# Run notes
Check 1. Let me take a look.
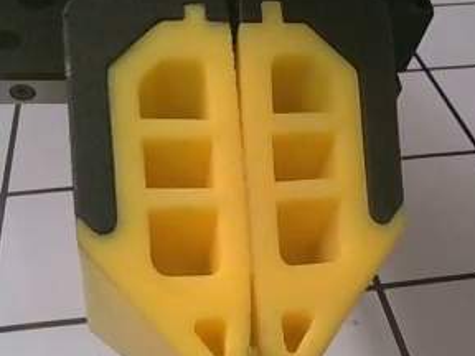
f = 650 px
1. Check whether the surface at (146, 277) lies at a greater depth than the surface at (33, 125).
No
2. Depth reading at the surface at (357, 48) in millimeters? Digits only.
111
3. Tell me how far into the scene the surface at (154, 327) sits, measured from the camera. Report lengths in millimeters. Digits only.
93
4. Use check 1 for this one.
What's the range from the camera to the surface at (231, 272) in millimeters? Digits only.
97
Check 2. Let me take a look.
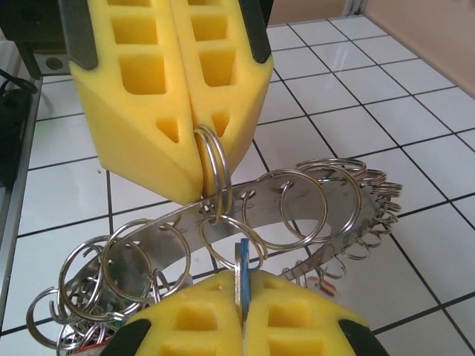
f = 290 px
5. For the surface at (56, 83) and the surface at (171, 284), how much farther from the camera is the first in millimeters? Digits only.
202
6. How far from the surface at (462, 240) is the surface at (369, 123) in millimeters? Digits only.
204
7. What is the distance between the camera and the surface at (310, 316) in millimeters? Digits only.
70
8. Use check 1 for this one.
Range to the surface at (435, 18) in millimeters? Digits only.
558
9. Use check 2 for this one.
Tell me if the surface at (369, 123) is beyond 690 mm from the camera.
No
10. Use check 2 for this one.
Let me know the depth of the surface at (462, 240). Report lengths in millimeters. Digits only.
328
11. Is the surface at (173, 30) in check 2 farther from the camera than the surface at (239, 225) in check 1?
No
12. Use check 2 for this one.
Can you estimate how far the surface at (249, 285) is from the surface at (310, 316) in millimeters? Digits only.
17
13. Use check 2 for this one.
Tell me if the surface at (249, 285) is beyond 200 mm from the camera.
No
